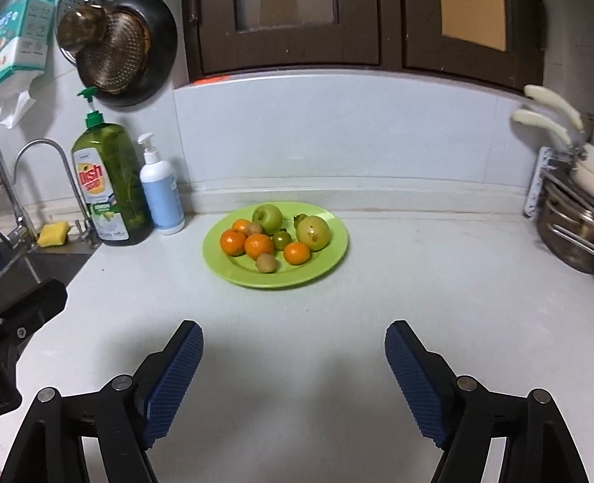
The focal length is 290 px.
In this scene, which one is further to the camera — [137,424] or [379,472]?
[379,472]

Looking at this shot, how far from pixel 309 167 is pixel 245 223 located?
0.159 m

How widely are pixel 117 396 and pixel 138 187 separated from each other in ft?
1.558

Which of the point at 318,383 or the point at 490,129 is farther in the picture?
the point at 490,129

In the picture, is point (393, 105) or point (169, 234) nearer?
point (393, 105)

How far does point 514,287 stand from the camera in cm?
34.2

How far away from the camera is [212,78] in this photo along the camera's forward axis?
461 mm

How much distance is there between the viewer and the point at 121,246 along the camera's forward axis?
47.8 cm

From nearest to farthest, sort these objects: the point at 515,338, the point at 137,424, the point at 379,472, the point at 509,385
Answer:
the point at 137,424 → the point at 379,472 → the point at 509,385 → the point at 515,338

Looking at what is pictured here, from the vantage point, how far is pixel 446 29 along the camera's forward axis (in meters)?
0.391

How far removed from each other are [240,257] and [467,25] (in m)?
0.616

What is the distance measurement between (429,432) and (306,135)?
474 mm

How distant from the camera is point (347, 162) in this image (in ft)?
1.644

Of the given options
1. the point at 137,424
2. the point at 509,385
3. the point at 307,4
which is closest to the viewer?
the point at 137,424

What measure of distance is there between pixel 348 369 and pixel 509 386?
187 millimetres

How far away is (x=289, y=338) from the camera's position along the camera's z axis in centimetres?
31.0

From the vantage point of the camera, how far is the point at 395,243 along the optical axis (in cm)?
44.9

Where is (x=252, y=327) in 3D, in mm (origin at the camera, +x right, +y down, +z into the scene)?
(-51, 100, 325)

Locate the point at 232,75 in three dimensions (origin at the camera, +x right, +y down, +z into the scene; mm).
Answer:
(-116, -301, 457)

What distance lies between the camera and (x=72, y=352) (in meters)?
0.278

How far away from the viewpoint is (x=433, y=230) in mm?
473

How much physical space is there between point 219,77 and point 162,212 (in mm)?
270

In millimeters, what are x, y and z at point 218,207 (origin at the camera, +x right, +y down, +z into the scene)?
(-152, -67, 549)
